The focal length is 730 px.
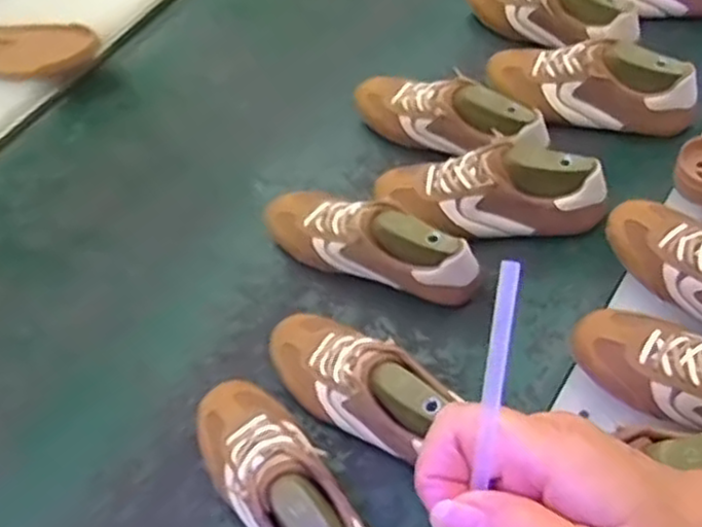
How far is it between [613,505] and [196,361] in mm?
691

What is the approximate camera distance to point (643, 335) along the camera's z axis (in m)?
0.62

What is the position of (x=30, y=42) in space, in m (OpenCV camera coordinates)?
(-0.438, -0.309, 1.172)

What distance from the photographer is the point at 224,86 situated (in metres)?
1.18

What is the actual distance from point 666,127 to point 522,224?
0.24 metres

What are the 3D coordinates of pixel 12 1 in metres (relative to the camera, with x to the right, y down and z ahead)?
(-0.548, -0.436, 1.403)

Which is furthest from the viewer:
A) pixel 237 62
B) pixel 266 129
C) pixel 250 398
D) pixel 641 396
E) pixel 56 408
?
pixel 237 62

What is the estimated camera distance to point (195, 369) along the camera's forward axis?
2.808 feet

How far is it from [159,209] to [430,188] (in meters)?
0.36

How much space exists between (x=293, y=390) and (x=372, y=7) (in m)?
0.72

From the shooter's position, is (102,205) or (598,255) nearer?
(598,255)

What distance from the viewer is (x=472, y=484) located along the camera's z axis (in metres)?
0.24

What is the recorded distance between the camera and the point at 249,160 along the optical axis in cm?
105.3

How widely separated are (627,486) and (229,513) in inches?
23.30

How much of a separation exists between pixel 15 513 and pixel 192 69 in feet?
2.25

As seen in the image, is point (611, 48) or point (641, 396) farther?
point (611, 48)

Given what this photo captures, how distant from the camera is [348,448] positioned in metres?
0.76

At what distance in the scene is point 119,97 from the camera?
1.19 meters

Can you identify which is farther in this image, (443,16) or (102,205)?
(443,16)

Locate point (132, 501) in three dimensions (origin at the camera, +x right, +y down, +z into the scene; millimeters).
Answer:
(-212, 240, 781)

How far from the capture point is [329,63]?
47.39 inches

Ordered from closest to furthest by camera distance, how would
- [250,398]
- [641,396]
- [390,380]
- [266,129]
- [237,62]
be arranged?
[641,396]
[390,380]
[250,398]
[266,129]
[237,62]

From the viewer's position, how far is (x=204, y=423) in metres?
0.78
